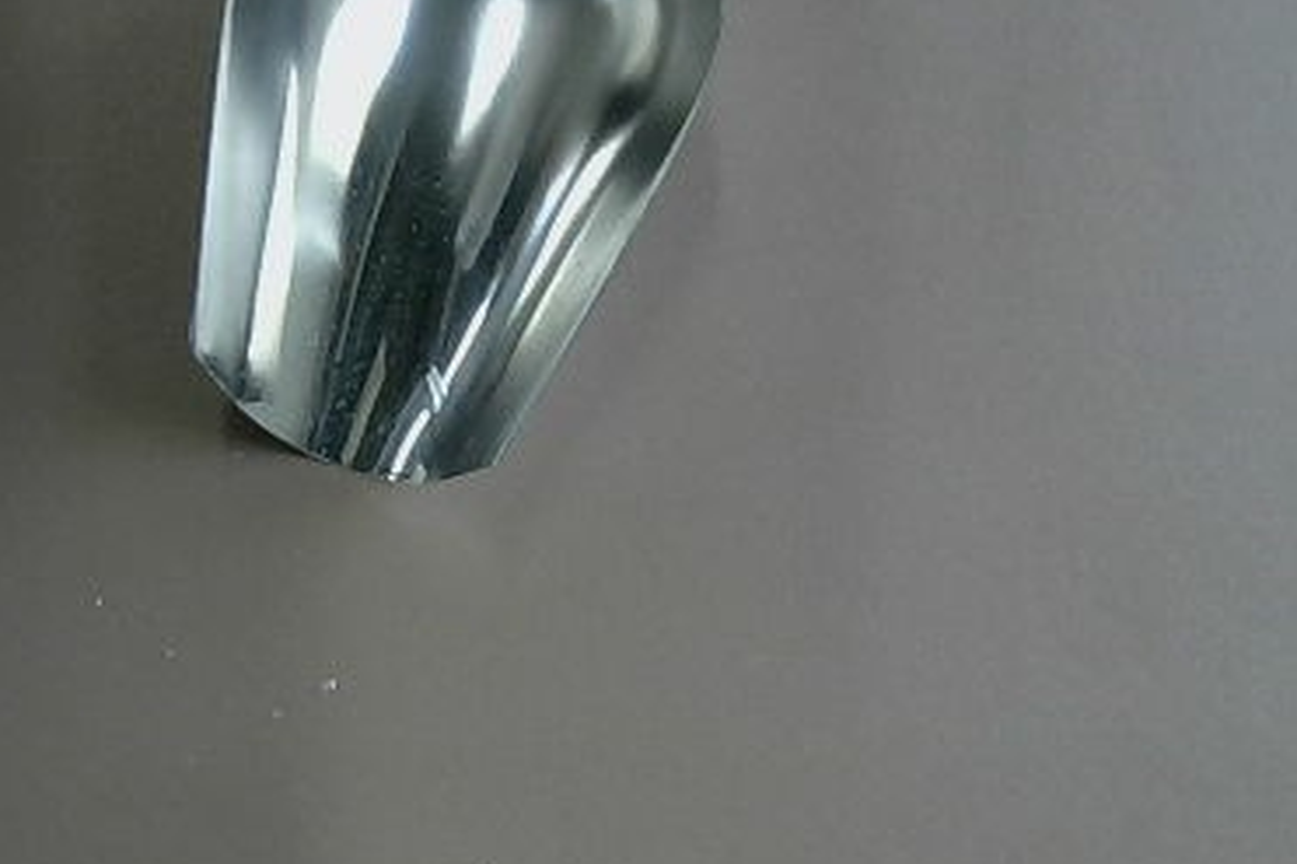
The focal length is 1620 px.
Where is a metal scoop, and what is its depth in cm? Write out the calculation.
Pixel: (442, 155)
Edge pixels: (223, 12), (705, 81)
Size in the image = sqrt((705 - 223)**2 + (81 - 12)**2) = 487 px
True size ~ 9.5 cm
Distance from the camera = focal length * true size / size in the image = 1620 * 9.5 / 487 = 31.6 cm
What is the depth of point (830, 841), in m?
0.35
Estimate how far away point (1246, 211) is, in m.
0.35
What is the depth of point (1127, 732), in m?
0.35
